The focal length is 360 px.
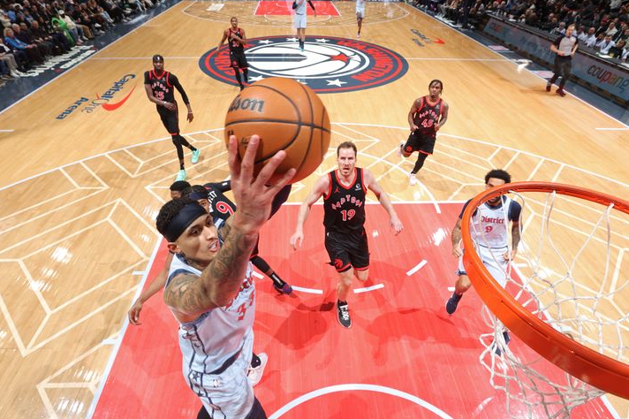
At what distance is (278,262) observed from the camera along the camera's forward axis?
4676 mm

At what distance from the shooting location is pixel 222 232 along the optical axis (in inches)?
81.6

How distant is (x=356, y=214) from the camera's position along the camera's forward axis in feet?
11.6

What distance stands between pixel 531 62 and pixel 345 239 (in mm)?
12887

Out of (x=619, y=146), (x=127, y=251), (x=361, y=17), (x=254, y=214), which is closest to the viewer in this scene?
(x=254, y=214)

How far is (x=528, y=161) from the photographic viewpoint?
6927mm

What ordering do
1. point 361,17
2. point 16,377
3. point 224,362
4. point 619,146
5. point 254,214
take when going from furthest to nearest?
1. point 361,17
2. point 619,146
3. point 16,377
4. point 224,362
5. point 254,214

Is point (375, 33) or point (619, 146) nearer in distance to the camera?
point (619, 146)

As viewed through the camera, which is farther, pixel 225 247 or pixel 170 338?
pixel 170 338

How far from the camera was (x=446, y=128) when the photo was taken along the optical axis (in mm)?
8123

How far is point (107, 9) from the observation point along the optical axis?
16268 mm

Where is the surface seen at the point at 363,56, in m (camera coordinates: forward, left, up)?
(12.86, -1.72, 5.35)

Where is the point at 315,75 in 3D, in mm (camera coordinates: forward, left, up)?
(10934, -42, 3978)

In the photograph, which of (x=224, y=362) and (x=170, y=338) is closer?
(x=224, y=362)

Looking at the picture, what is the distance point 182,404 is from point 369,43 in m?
14.1

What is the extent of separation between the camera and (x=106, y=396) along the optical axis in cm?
319

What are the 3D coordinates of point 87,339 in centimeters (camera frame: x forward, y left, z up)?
(368, 231, -133)

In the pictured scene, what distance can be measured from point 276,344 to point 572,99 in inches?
415

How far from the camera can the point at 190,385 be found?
2221 mm

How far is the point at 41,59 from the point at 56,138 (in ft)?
20.2

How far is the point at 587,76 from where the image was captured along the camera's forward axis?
1084cm

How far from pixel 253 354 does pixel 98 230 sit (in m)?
3.15

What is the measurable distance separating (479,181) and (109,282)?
228 inches
